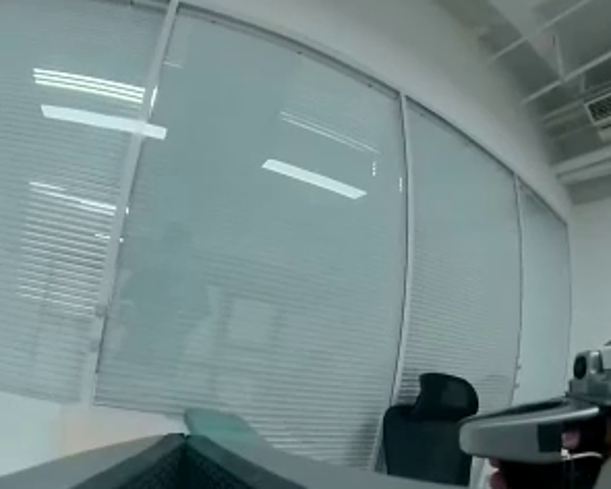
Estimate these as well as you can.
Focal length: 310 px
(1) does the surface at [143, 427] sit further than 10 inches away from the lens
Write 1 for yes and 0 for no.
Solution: 1
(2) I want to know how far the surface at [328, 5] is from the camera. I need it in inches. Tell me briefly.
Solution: 60.5 inches, roughly.
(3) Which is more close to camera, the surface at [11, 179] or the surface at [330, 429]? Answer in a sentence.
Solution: That would be the surface at [11, 179].
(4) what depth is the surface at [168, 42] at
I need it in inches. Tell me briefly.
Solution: 39.8 inches from the camera.
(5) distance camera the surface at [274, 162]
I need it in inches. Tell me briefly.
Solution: Approximately 44.2 inches.
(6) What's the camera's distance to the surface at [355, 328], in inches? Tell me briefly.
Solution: Somewhere near 45.9 inches.
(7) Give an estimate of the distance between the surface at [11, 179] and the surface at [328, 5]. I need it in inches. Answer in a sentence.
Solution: It comes to 67.0 inches.
